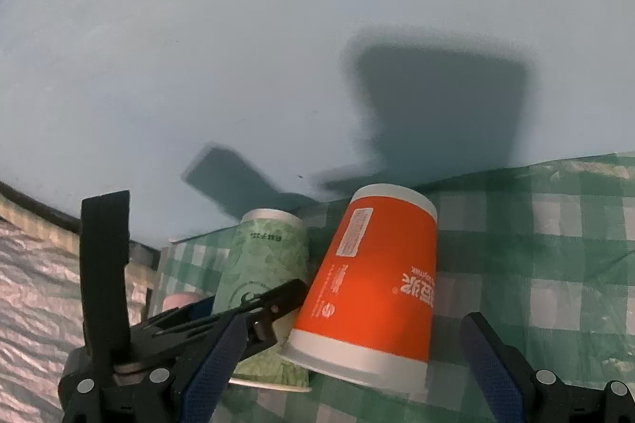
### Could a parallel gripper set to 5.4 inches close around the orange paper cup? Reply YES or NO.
YES

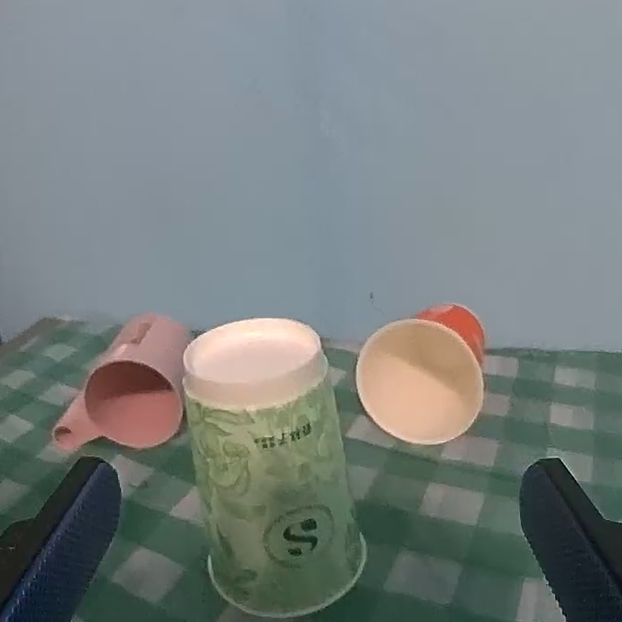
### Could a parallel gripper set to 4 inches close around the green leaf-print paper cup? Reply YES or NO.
YES

